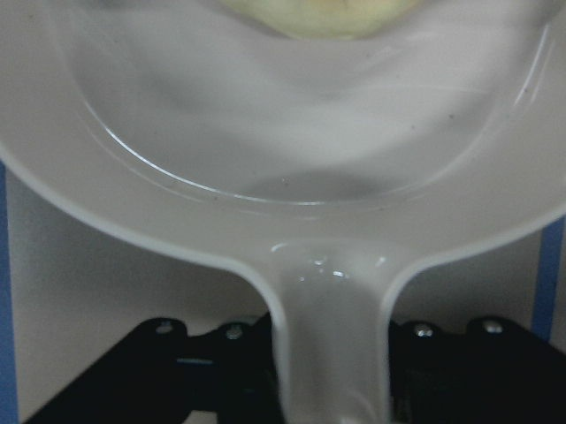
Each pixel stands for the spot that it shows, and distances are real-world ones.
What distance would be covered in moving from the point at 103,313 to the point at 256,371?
4.24 inches

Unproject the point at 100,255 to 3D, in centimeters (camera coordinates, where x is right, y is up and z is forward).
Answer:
(-7.9, -1.9, 17.3)

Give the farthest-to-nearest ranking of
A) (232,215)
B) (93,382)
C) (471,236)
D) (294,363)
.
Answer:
(232,215)
(471,236)
(294,363)
(93,382)

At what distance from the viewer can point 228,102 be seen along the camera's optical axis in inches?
6.50

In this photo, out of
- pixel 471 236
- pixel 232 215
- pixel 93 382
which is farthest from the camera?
pixel 232 215

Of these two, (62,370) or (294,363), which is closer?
(294,363)

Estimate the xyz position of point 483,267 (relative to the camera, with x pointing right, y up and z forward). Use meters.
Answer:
(0.087, -0.025, 0.182)

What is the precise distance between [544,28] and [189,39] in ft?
0.465

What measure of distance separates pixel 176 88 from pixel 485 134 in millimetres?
127

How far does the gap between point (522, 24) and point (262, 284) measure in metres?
0.148

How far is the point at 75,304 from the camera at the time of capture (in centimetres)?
17.3

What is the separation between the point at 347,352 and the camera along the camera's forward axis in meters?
0.116

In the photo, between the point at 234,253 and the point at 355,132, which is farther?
the point at 355,132

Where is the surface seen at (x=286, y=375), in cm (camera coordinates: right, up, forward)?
(0.0, -4.3, 10.6)

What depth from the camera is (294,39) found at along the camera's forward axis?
0.531 feet

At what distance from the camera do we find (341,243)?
0.433 feet

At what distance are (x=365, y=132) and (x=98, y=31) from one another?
0.368ft

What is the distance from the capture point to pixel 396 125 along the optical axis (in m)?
0.167

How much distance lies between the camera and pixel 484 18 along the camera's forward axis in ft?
0.534

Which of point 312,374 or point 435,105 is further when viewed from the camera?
point 435,105

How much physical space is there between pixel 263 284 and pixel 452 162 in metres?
0.099

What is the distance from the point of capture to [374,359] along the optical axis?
0.111m

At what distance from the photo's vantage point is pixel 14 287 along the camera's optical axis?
171 millimetres
